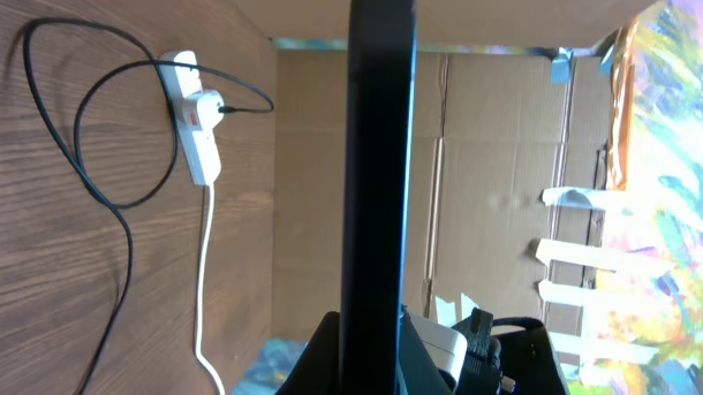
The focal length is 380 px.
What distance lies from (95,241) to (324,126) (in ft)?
2.243

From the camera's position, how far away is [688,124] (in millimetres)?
918

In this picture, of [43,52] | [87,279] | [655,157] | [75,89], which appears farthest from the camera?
[655,157]

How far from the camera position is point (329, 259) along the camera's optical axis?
1.051 meters

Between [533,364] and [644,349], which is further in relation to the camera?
[644,349]

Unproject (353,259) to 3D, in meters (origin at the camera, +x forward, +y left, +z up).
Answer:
(0.057, 0.000, -0.009)

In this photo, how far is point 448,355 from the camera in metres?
0.166

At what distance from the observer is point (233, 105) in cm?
74.0

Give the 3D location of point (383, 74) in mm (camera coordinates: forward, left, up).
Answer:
(53, -4, 17)

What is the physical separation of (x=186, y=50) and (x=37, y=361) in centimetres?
43.7

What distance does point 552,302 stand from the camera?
997mm

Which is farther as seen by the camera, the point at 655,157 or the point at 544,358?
the point at 655,157

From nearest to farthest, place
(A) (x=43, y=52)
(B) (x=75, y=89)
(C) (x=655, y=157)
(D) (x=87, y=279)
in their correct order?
1. (A) (x=43, y=52)
2. (B) (x=75, y=89)
3. (D) (x=87, y=279)
4. (C) (x=655, y=157)

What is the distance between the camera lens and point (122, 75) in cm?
43.6

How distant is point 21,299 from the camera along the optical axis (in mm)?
329

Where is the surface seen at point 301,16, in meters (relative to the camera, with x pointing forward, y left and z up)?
(0.779, 0.105, 0.378)

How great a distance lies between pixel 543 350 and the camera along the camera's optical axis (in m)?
0.238

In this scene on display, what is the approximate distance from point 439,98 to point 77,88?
31.28 inches

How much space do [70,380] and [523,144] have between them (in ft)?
3.248

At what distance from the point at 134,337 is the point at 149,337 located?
0.032 m

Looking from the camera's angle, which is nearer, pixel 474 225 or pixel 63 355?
pixel 63 355

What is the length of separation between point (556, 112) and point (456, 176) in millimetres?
293

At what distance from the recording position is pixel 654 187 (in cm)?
94.0
